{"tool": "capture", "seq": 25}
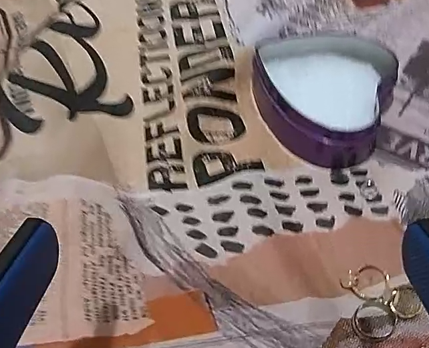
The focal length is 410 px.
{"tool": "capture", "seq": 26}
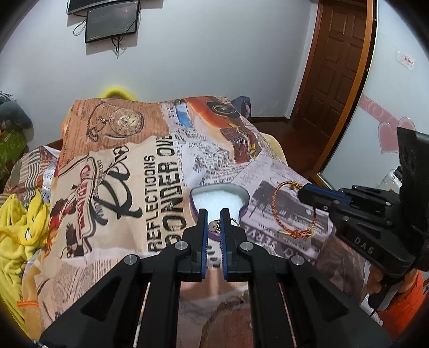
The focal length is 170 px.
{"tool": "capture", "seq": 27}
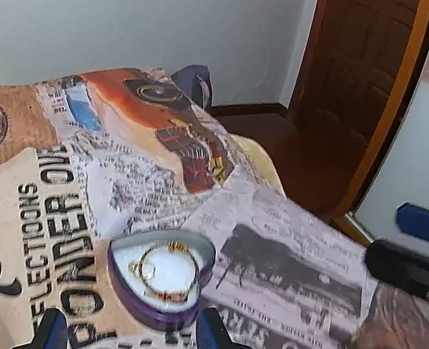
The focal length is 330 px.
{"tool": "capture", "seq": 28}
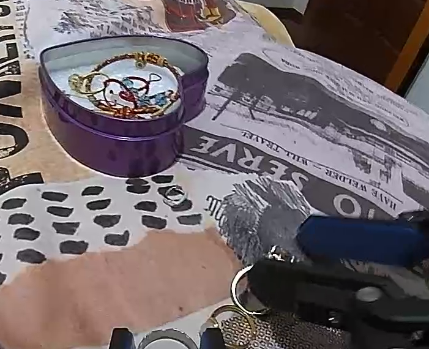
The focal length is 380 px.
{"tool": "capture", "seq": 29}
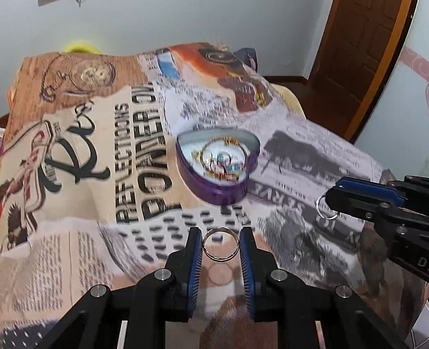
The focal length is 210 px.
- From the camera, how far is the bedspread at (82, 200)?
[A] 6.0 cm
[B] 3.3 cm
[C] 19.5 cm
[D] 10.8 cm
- C
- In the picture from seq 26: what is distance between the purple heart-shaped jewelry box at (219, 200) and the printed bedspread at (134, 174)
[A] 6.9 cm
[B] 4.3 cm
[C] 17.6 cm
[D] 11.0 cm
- C
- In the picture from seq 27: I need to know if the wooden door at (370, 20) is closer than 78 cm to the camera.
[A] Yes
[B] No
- B
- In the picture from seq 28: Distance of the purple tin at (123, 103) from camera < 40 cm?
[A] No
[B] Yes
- B
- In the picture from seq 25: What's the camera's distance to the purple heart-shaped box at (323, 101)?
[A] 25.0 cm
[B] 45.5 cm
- A
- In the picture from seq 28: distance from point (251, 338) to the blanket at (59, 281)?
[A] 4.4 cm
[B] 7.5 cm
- B
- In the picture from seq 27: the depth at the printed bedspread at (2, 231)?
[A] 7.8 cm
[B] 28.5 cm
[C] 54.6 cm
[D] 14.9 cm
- B
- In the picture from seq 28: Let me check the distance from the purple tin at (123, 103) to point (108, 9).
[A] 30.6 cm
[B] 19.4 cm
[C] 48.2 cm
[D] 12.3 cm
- B
